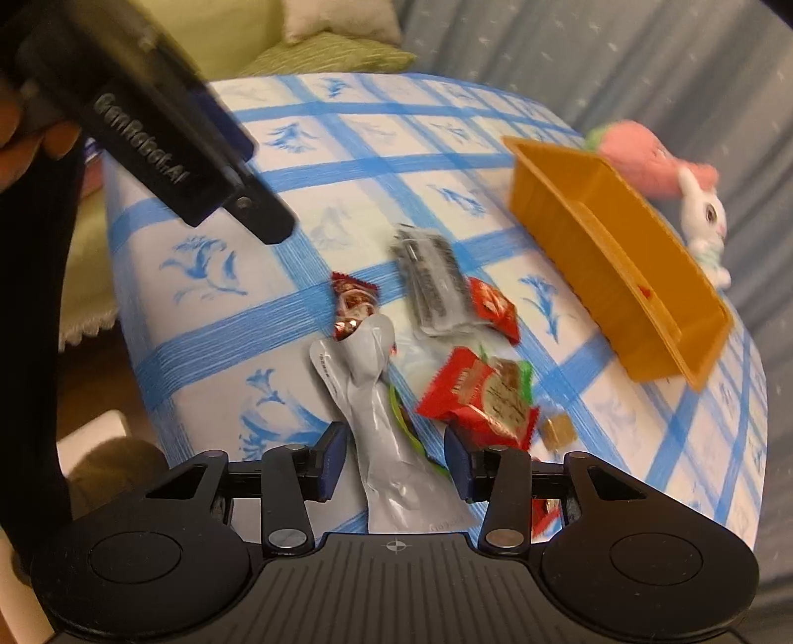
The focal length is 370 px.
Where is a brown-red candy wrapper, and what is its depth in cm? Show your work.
Position in the image: (353, 307)
Endpoints: (335, 306), (378, 304)
Size in pixels = sqrt((378 - 335)^2 + (306 - 304)^2) = 43 px
Actual size ≈ 2.3 cm
Depth = focal length * actual size / size in pixels = 370 * 2.3 / 43 = 19.8 cm
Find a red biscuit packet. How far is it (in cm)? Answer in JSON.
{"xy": [478, 396], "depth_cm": 17.1}
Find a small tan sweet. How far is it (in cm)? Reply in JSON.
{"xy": [557, 428], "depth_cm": 19.9}
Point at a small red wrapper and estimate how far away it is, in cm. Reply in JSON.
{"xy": [492, 307], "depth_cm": 21.9}
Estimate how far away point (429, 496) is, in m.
0.15
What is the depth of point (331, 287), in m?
0.21
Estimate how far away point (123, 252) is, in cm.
17.2
